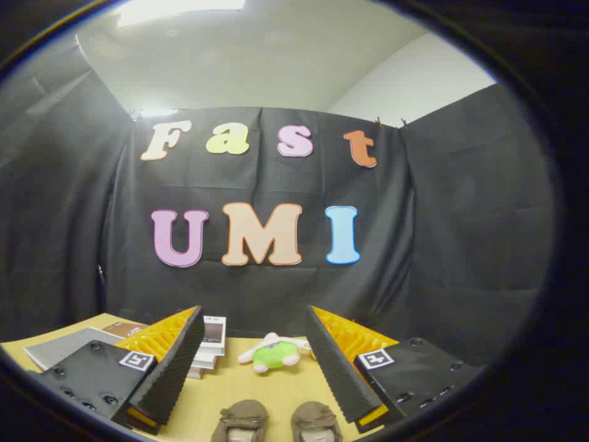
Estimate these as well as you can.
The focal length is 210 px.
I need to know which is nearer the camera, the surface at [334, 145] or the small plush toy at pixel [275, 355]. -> Pretty sure it's the small plush toy at pixel [275, 355].
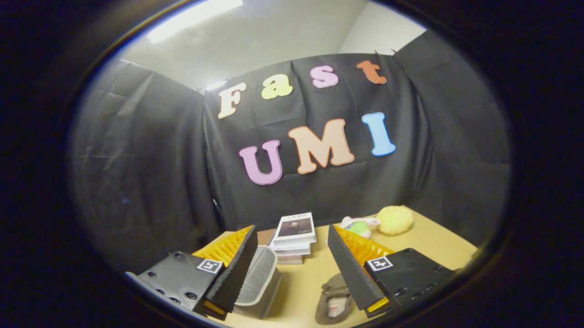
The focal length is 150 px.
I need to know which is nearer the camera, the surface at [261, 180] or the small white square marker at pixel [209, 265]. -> Pretty sure it's the small white square marker at pixel [209, 265].
